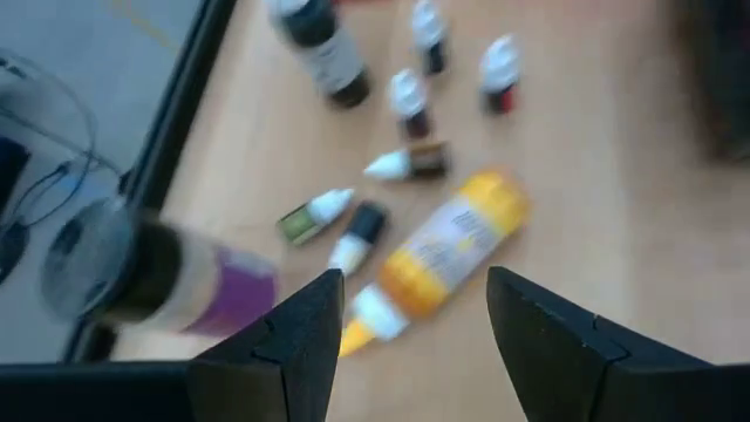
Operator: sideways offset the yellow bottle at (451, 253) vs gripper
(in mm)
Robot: 23 millimetres to the right
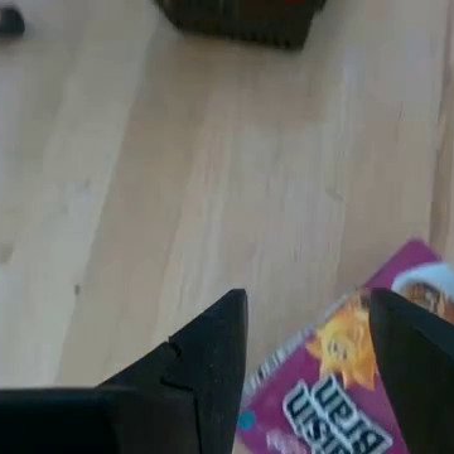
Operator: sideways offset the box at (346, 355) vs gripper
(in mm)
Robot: 22 millimetres to the right
